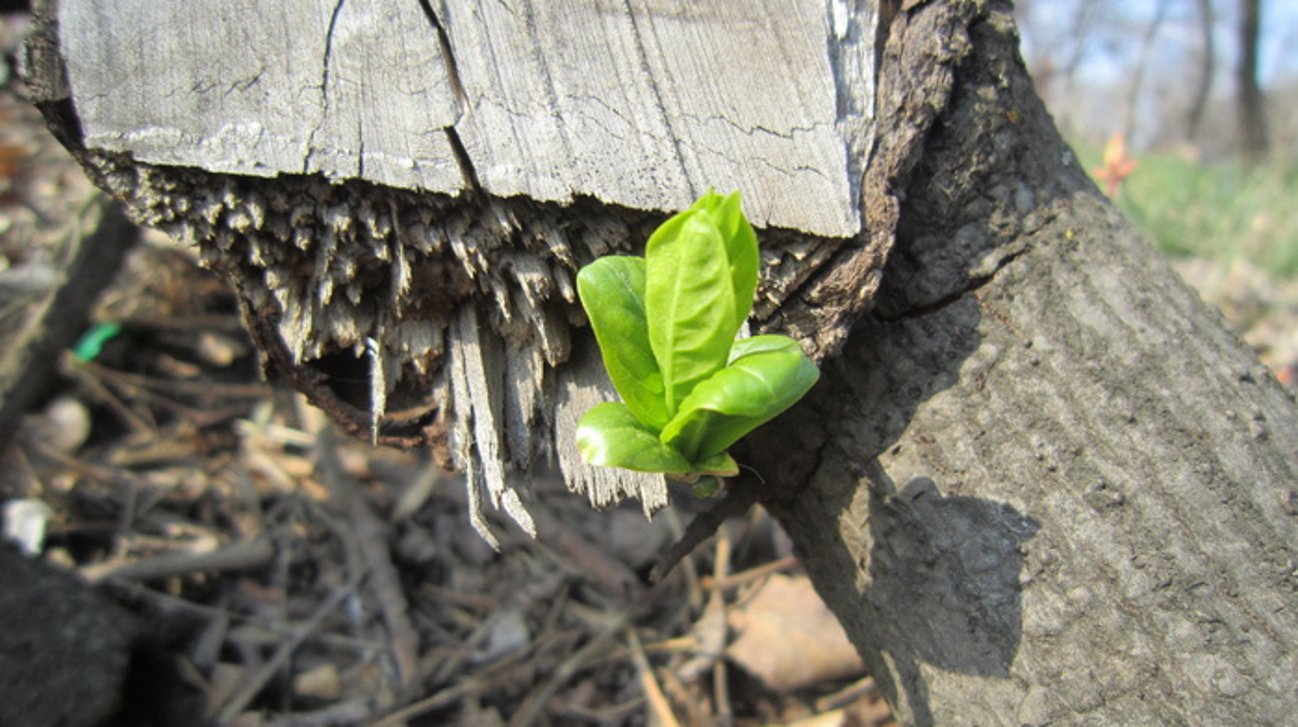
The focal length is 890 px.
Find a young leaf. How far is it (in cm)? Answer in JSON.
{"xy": [688, 301], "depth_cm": 14.4}
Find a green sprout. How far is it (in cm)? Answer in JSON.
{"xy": [685, 351], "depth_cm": 15.0}
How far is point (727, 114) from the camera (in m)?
0.165
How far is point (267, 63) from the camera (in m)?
0.161
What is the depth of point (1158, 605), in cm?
16.6
